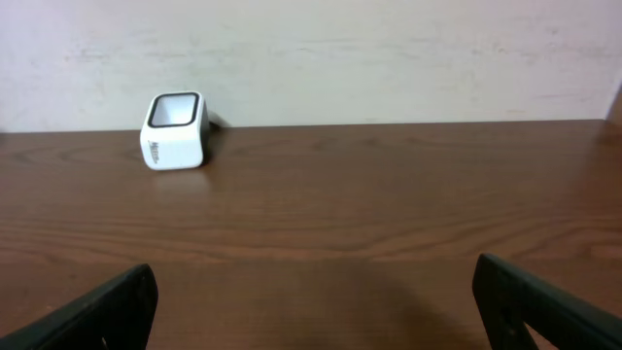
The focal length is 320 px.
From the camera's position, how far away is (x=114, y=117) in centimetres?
61.0

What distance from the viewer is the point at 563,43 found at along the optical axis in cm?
52.3

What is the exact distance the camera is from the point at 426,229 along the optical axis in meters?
0.349

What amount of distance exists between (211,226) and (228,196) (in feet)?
0.191

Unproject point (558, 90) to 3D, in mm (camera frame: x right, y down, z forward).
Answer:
(451, -149, 563)

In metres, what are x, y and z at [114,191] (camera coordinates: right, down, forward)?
(-0.272, 0.024, 0.439)

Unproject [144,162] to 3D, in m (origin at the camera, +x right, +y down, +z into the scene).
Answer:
(-0.263, -0.017, 0.505)

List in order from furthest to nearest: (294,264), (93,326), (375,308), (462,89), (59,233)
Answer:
1. (462,89)
2. (59,233)
3. (294,264)
4. (375,308)
5. (93,326)

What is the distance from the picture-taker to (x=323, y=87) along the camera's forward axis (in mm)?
572

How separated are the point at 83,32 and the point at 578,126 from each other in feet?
2.906

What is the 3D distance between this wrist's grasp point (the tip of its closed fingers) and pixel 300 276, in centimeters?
21.5

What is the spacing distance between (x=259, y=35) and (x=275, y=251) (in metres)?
0.374

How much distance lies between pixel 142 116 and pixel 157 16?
0.189 m

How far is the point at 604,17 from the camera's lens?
0.502 meters

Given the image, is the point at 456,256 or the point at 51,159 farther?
the point at 51,159

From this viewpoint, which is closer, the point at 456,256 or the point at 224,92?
the point at 456,256

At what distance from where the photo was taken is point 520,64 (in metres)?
0.542

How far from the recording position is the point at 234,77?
1.853ft

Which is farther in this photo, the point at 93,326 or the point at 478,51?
the point at 478,51

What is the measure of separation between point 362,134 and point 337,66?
0.417 ft

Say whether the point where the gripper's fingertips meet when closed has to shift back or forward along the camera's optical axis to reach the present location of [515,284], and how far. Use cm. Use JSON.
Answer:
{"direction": "back", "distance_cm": 1.9}

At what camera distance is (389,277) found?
0.295 m

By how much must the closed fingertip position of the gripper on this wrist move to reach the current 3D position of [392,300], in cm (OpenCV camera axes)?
(7.3, 7.6, 17.9)

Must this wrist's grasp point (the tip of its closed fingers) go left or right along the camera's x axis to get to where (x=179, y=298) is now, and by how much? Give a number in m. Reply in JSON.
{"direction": "left", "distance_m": 0.117}

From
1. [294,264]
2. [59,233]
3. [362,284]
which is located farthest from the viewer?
[59,233]

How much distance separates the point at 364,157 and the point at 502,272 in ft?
1.371

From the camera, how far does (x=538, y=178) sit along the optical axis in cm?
42.7
